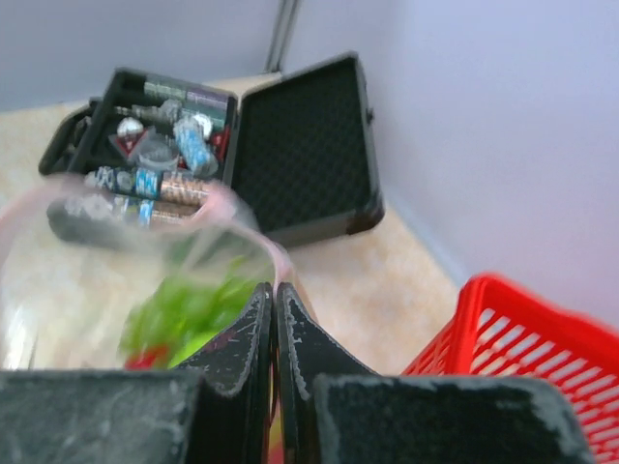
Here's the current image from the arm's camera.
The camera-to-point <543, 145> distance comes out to 0.56 m.
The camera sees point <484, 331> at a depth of 0.41 m.
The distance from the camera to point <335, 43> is 0.79 m.
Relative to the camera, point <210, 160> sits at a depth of 0.59 m.
